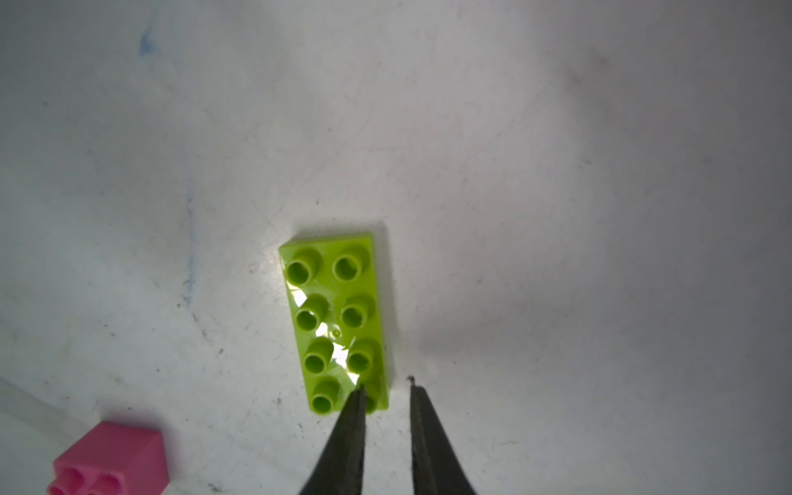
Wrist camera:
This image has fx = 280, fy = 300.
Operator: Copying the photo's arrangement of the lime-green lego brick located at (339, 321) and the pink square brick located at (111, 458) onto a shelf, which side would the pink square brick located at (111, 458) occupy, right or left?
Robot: Left
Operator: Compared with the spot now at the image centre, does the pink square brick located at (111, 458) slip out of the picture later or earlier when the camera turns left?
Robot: Later
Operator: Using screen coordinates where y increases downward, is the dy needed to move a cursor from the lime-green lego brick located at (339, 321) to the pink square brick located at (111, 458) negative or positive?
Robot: Positive
